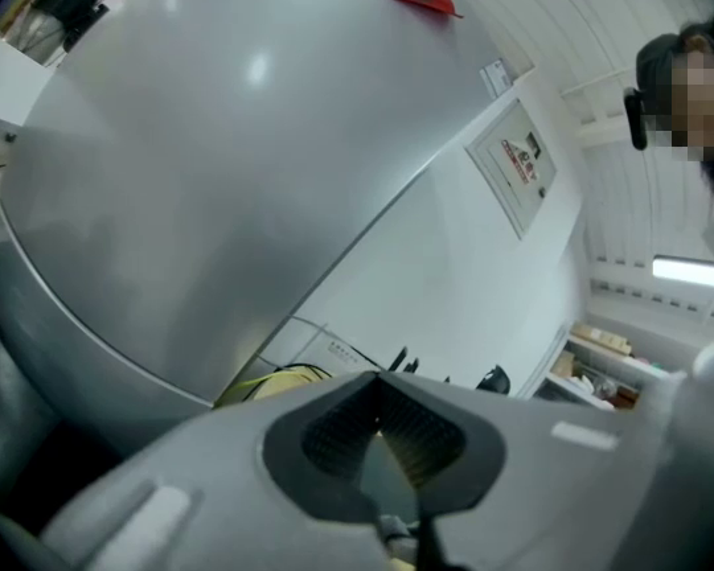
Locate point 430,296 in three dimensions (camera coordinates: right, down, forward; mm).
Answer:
(239, 38, 625)

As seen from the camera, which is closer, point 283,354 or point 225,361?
point 225,361

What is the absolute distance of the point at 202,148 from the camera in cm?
13.9

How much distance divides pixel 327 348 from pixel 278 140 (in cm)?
53.0

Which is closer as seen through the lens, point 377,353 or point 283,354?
point 283,354

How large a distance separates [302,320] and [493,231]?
2.372ft

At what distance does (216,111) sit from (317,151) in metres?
0.112

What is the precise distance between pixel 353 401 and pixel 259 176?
20.4 centimetres

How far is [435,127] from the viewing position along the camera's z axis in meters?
0.213

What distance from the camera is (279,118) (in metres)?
0.154

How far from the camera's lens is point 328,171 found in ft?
0.629

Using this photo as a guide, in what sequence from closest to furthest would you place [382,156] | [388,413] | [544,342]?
[388,413] → [382,156] → [544,342]

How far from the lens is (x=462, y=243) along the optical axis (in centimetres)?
60.7

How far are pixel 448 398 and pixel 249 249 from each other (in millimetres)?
209

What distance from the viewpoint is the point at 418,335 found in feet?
2.136

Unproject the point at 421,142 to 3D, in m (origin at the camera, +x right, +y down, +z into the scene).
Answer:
(0.082, -0.186, 0.215)

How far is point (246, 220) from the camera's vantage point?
0.593 feet

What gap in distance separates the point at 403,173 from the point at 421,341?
0.574m

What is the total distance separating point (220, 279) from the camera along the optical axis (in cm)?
19.0

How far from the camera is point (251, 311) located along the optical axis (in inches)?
8.52

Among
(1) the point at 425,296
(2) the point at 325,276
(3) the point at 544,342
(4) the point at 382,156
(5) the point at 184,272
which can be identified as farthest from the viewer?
(3) the point at 544,342

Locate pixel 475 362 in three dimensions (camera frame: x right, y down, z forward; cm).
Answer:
(50.4, 33.9, 75.4)

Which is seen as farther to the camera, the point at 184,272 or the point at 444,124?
the point at 444,124
